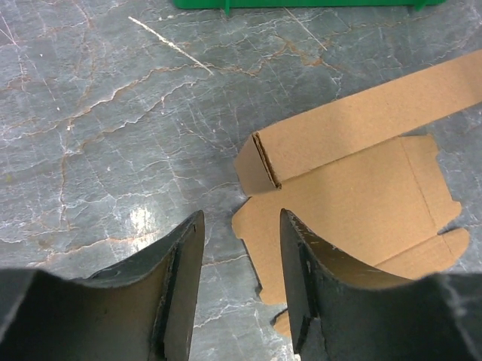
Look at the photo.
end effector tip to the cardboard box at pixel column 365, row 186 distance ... 0.116 meters
